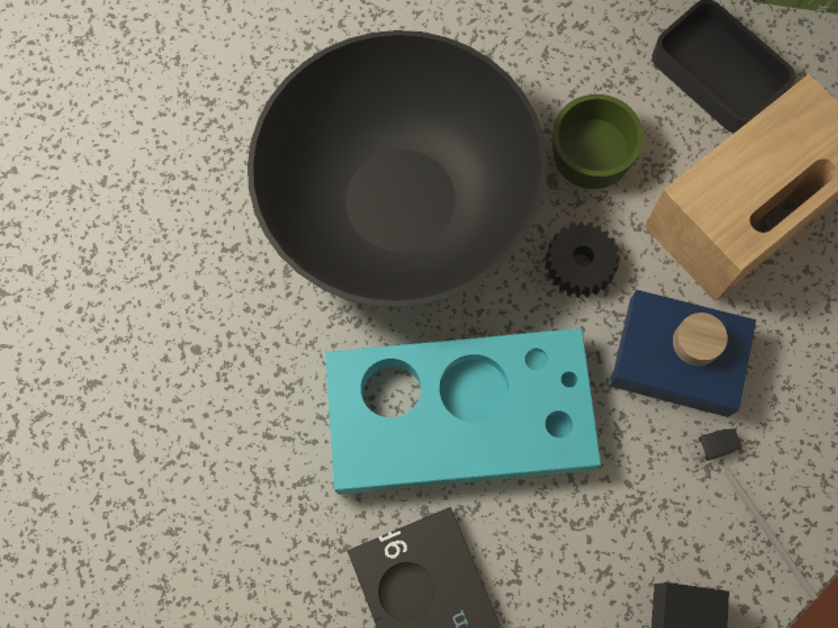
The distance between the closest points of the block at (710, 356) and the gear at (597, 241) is 1.4 centimetres.
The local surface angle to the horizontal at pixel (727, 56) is 0 deg.
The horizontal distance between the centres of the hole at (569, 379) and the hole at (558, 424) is 2.4 centimetres.
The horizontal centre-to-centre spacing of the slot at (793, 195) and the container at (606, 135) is 10.3 centimetres.
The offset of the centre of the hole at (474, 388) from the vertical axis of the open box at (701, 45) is 23.7 centimetres.
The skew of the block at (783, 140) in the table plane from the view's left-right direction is 39 deg.
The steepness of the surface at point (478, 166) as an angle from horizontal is 36 deg.
